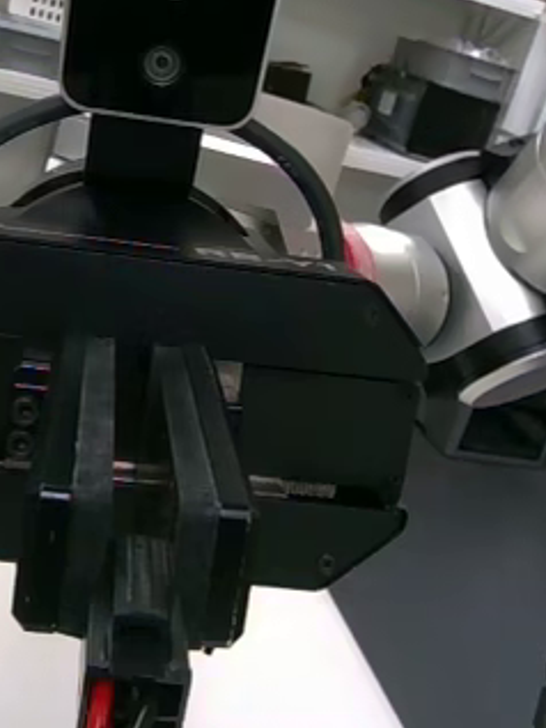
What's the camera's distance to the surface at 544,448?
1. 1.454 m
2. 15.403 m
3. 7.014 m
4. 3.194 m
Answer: 4
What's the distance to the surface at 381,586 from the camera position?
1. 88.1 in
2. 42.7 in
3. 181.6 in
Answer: 1
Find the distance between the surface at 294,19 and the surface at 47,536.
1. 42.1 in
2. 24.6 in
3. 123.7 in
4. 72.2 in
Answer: 3
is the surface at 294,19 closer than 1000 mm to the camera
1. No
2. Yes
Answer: 1
